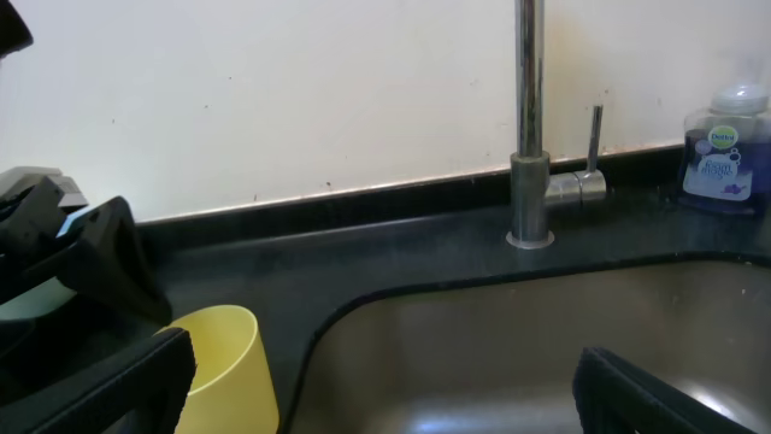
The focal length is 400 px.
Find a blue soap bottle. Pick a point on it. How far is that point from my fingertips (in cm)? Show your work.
Where the fingertips would meet: pixel (385, 360), depth ~ 9.7 cm
Blue soap bottle: pixel (723, 145), depth ~ 39.8 cm
Ahead = object depth - fingertip depth = 39.8 - 9.7 = 30.1 cm
Right of the fingertips ~ 34.5 cm
Down from the fingertips ~ -11.1 cm
Distance = sqrt(ahead**2 + right**2 + down**2) = sqrt(30.1**2 + 34.5**2 + (-11.1)**2) = 47.1 cm
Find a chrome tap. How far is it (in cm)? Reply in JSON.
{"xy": [527, 121], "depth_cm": 36.4}
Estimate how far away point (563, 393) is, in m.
0.377
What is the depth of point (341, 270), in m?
0.442
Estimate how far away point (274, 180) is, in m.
0.512
